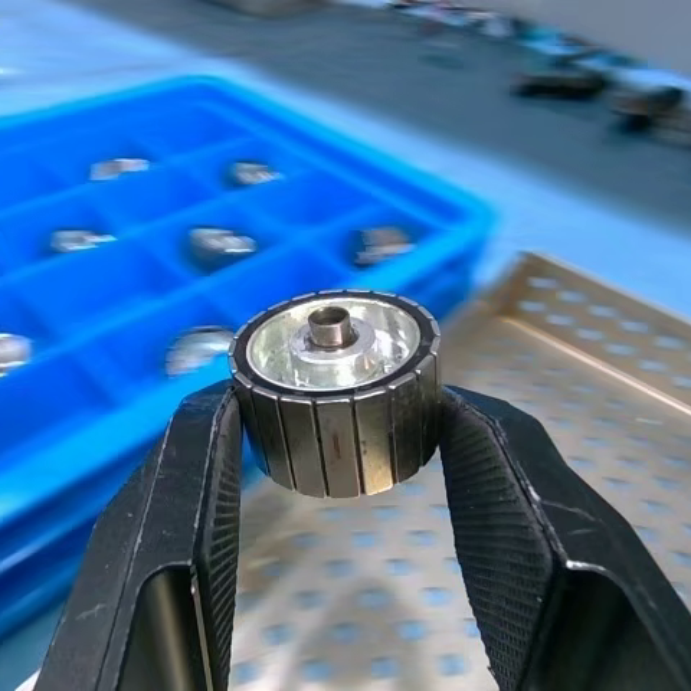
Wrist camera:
In the real world, how wide is the metal roller @ (334,390)? Tell me briefly.
Answer:
The physical width of the metal roller @ (334,390) comes out to 3.2 centimetres.
